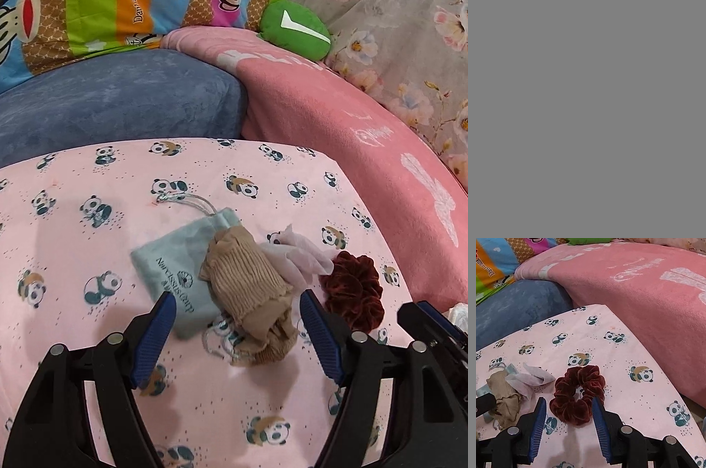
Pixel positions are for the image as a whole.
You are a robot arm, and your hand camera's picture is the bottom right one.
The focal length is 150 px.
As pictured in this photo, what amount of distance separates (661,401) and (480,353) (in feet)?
1.30

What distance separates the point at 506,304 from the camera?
52.4cm

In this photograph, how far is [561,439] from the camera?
0.16 metres

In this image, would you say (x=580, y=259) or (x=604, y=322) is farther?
(x=580, y=259)

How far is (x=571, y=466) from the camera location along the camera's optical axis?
0.14 meters

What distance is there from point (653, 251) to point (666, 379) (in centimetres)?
63.4

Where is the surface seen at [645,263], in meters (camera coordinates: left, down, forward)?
(-0.186, -0.289, 0.408)

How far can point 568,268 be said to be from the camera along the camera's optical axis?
0.48 meters

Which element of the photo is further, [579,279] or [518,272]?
[518,272]

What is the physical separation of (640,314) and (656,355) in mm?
108

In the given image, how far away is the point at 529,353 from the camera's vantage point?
27.3 centimetres

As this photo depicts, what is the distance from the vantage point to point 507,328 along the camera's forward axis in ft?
1.58

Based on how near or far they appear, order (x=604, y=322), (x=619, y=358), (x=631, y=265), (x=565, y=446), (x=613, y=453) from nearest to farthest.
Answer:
(x=613, y=453)
(x=565, y=446)
(x=619, y=358)
(x=604, y=322)
(x=631, y=265)

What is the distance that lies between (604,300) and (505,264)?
66.7 cm

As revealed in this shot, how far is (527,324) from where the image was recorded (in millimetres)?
533

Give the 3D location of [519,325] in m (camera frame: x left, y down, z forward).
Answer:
(0.258, -0.107, 0.511)

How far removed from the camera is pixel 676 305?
0.25m
